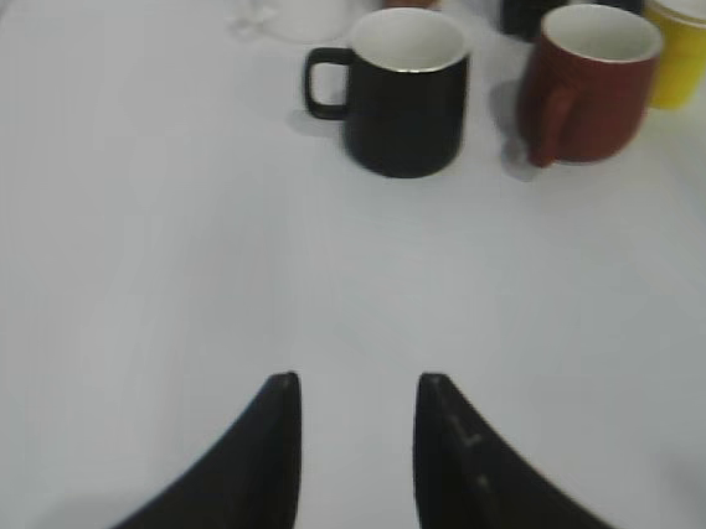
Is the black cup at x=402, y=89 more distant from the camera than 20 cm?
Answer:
yep
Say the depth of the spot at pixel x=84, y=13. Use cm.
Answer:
58.6
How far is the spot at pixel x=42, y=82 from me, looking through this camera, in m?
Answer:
0.506
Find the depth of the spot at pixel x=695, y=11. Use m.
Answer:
0.442
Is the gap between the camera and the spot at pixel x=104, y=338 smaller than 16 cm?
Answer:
nope
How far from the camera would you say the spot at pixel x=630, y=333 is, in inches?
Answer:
13.7
